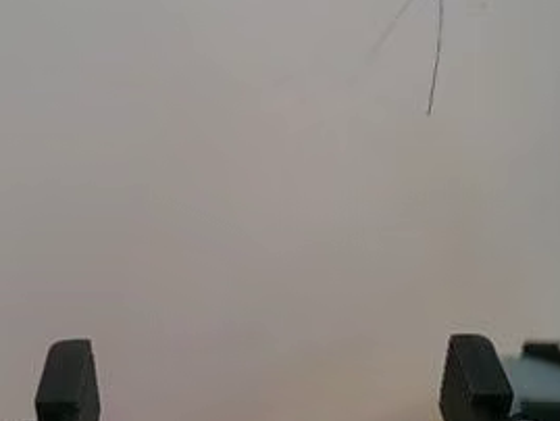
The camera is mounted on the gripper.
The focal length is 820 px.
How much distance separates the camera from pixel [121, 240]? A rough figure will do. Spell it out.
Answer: four hundred fifty-five millimetres
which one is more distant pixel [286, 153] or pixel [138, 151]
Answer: pixel [286, 153]
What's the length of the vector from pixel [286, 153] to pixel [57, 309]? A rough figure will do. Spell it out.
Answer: one hundred ninety-two millimetres
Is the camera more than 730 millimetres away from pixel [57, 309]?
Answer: no
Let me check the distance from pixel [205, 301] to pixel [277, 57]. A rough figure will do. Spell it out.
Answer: one hundred sixty-three millimetres
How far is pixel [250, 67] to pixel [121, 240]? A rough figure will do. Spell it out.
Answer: one hundred forty-two millimetres
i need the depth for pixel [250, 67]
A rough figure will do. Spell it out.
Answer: five hundred twenty-one millimetres
